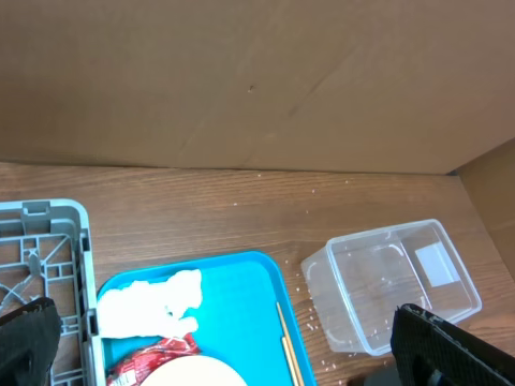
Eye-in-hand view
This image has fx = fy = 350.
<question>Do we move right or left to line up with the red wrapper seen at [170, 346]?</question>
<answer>left</answer>
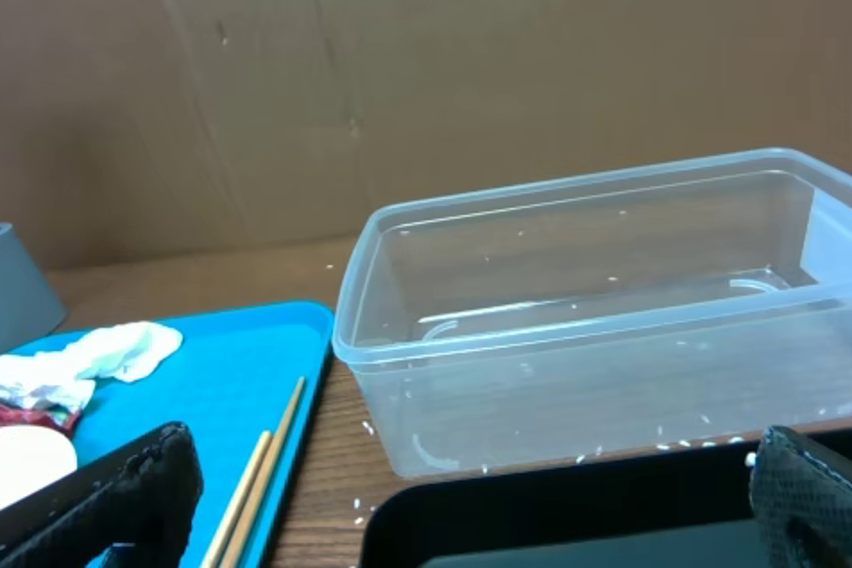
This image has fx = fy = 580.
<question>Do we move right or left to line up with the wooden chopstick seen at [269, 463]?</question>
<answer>left</answer>
